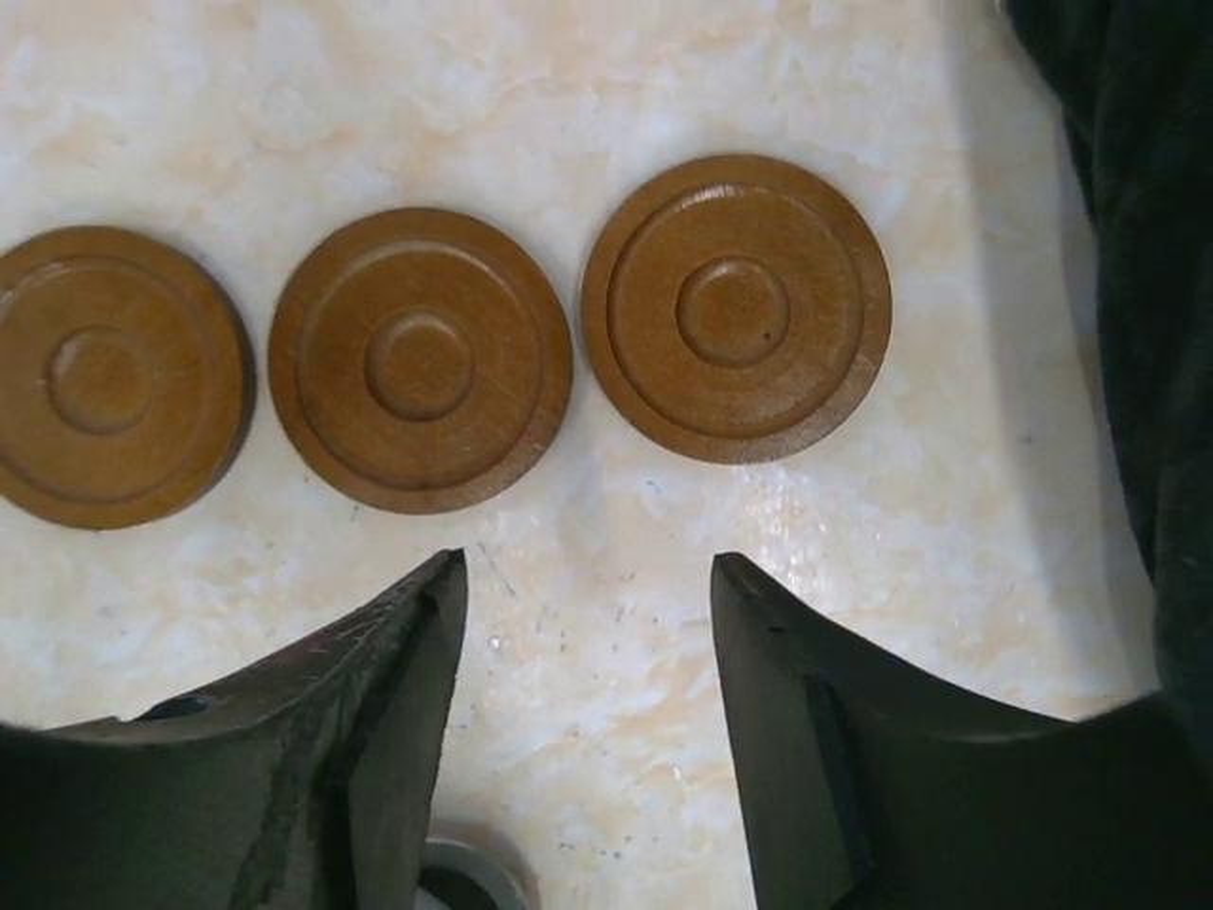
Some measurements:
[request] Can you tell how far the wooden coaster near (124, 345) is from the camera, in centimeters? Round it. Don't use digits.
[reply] Twenty-seven centimetres.
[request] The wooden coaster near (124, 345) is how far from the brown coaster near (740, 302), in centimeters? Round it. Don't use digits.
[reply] Twenty-two centimetres.
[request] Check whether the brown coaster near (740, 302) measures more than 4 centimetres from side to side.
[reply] Yes.
